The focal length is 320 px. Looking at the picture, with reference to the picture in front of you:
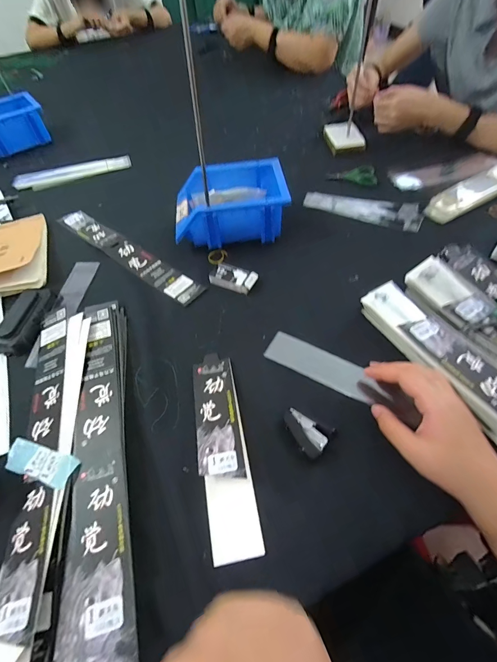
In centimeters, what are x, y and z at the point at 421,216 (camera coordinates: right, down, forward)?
(29.6, -19.6, 54.3)

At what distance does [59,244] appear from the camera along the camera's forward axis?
0.556 m

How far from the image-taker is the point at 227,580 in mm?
279

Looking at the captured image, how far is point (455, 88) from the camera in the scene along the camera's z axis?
2.645ft

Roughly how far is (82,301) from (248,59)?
1.101m

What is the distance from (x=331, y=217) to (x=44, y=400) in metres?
0.509

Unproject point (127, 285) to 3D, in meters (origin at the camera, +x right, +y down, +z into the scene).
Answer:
(-0.185, -0.070, 0.486)

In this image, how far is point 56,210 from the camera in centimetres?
61.2

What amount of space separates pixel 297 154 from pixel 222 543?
707 mm

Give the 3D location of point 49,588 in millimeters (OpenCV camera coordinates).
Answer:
(-172, 223, 275)

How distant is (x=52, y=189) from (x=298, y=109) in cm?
63.1

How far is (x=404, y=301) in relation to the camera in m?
0.409

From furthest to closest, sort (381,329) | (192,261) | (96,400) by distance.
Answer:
(192,261) > (381,329) > (96,400)

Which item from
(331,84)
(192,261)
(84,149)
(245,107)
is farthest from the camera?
(331,84)

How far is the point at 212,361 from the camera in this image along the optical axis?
0.401 meters

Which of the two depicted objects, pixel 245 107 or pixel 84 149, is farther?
pixel 245 107

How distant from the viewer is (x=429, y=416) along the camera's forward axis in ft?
1.001

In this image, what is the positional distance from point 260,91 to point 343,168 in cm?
47.0

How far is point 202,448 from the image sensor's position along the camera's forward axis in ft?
1.092

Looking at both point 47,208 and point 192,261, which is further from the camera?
point 47,208

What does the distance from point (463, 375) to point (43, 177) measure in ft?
2.756

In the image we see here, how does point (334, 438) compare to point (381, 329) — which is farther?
point (381, 329)

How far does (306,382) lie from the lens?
1.242ft
